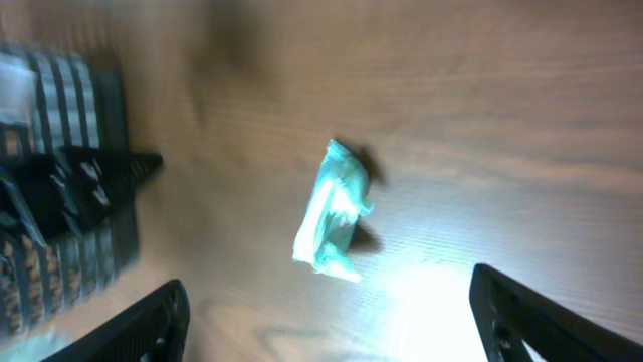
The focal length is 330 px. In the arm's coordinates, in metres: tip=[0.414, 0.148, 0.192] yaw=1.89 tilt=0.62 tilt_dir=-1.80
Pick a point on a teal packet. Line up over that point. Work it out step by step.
Teal packet: pixel (340, 204)
Spot straight below the gripper: (448, 196)
Offset right in the picture ≈ -0.082 m
Offset up in the picture ≈ -0.009 m
Picture right, in the arm's axes = (cos(yaw), sin(yaw)) = (cos(1.89), sin(1.89)) = (-0.314, 0.949)
Picture up, in the arm's axes = (-sin(yaw), cos(yaw)) = (-0.949, -0.314)
Move = offset right × picture right + offset up × picture up = -0.082 × (-0.314, 0.949) + (-0.009) × (-0.949, -0.314) = (0.034, -0.075) m
Target = tip + move = (0.414, 0.148) + (0.034, -0.075) = (0.448, 0.073) m
Length of the move = √(0.034² + (-0.075)²) = 0.082 m
Lined up before moving (within 0.02 m)? 0.082 ≥ 0.02, so no
